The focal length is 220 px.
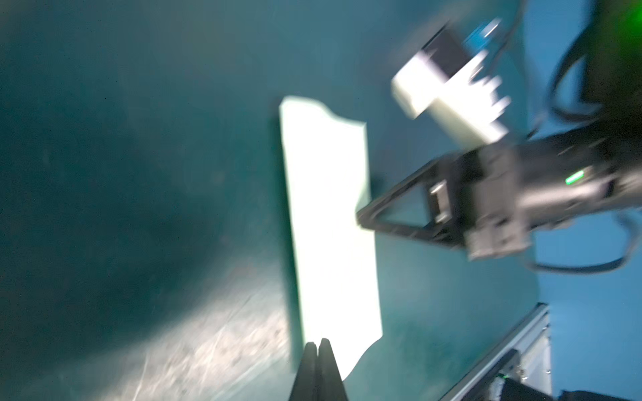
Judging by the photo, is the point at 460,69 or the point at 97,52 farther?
the point at 460,69

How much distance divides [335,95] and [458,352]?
34.1 cm

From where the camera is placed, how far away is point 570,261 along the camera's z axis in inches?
17.57

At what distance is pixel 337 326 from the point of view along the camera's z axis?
195 mm

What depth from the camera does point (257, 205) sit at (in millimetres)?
160

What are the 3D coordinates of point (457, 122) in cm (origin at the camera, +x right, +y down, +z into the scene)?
(10.4, -6.3, 16.7)

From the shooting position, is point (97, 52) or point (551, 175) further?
point (551, 175)

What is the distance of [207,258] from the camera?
0.14 m

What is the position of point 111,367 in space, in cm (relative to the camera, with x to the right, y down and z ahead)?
(-10.8, 7.6, 11.7)

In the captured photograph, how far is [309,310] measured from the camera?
0.590 ft

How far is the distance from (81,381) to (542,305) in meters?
0.73

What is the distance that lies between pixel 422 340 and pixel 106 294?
291mm

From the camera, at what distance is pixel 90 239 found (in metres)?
0.11

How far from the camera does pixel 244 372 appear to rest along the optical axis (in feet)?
0.50

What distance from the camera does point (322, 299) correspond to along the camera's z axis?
0.612 feet

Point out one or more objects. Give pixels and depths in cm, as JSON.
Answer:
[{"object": "bright paper", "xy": [330, 226], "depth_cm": 19.3}]

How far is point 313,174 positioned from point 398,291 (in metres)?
0.15

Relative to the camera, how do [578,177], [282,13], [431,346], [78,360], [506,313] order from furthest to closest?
[506,313] → [431,346] → [282,13] → [578,177] → [78,360]
